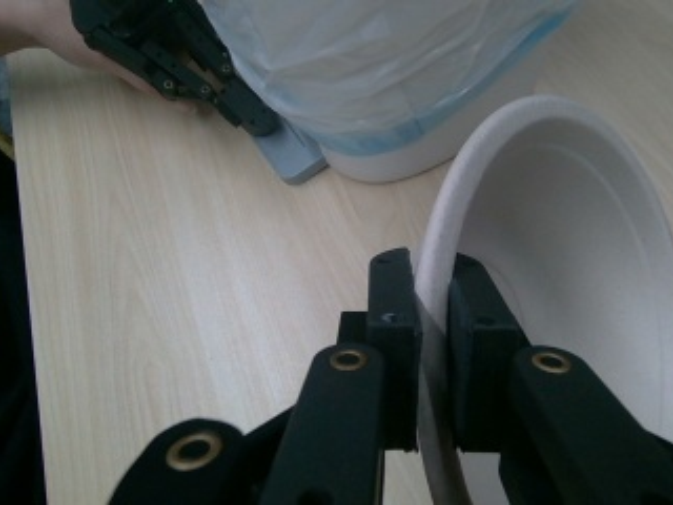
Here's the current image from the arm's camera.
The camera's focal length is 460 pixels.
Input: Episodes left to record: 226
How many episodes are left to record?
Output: 226 episodes
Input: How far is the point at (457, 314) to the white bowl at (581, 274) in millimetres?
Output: About 114 mm.
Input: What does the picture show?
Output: A black gripper holds the rim of a whitish bowl over a light wooden surface, with a plastic-lined container and another black gripper device nearby.
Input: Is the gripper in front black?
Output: Yes, the gripper in front is black.
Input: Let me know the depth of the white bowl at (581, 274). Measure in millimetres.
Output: About 169 mm.
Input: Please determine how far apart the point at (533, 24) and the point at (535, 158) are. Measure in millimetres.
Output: About 106 mm.
